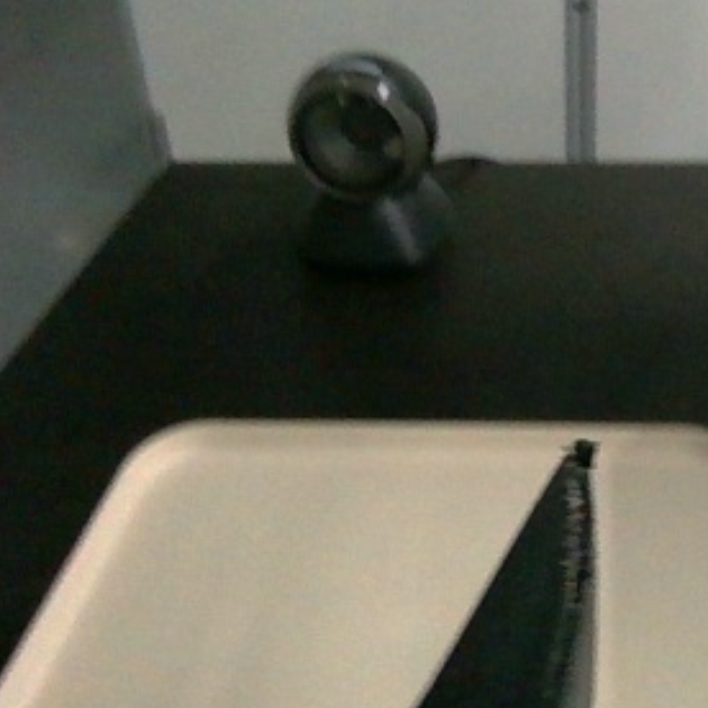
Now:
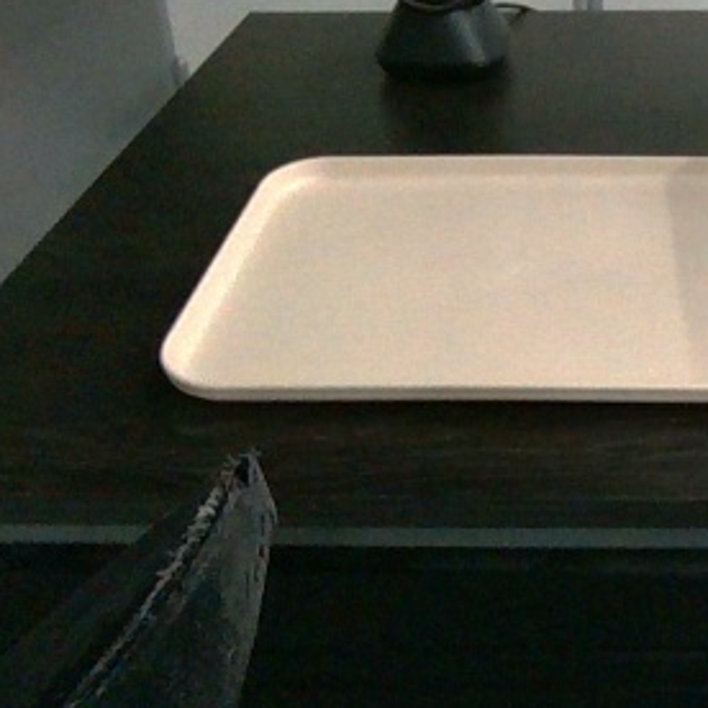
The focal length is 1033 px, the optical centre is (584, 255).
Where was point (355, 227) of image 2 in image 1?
[233, 531]
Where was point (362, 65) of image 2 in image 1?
[285, 250]
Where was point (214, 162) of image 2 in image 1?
[87, 410]
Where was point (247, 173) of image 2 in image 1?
[122, 430]
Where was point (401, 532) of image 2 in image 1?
out of view
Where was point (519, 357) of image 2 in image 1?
out of view
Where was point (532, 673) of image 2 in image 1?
out of view
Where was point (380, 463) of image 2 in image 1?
out of view
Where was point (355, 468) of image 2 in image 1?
out of view
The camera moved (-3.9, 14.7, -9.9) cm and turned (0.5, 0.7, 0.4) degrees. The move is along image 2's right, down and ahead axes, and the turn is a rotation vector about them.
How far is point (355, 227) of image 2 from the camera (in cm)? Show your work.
In image 1: (233, 531)
Lens distortion: small
Corrected for the turn = (233, 531) rotated by (-0.5, -0.7, -0.4) degrees = (220, 544)
Shift in y = 544 - 227 = 317 px
Pixels from centre = 544 - 255 = 289 px
Depth = (focal length * move down - pixels from centre * move ahead) / shift = (1033 * 14.7 - 289 * (-9.9)) / 317 = (15185.1 - (-2861.1)) / 317 = 18046.2 / 317 = 56.9 cm
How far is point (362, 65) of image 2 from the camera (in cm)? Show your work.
In image 1: (285, 250)
Lens distortion: small
Corrected for the turn = (285, 250) rotated by (-0.5, -0.7, -0.4) degrees = (271, 261)
Shift in y = 261 - 65 = 196 px
Pixels from centre = 261 - 255 = 6 px
Depth = (focal length * move down - pixels from centre * move ahead) / shift = (1033 * 14.7 - 6 * (-9.9)) / 196 = (15185.1 - (-59.4)) / 196 = 15244.5 / 196 = 77.8 cm
